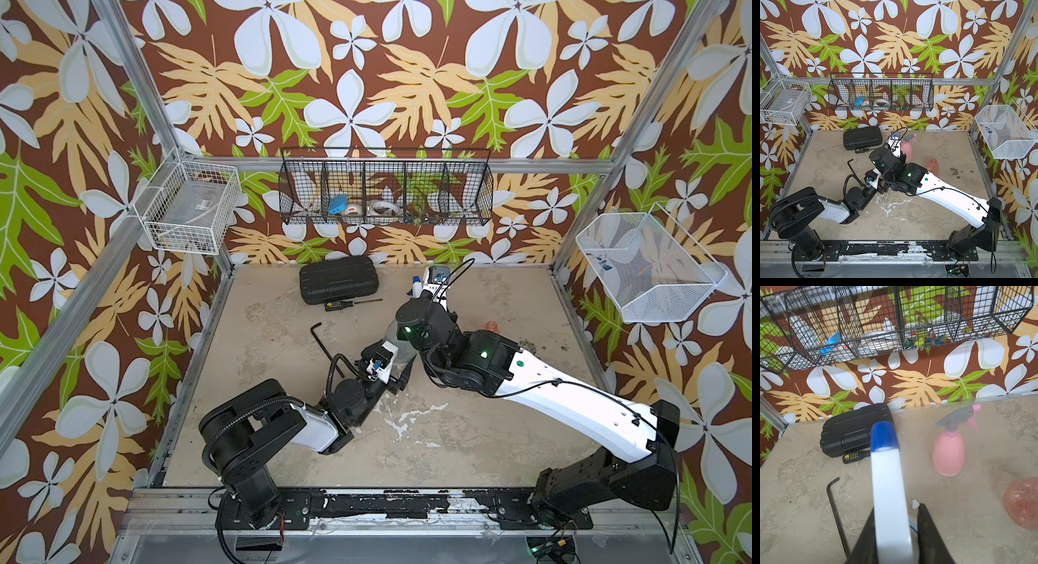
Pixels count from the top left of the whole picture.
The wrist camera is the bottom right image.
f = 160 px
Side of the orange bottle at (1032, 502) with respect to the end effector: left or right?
right
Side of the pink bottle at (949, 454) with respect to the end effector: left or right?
right
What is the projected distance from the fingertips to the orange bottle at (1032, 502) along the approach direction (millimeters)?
140 mm
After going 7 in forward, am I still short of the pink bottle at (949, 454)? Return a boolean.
true
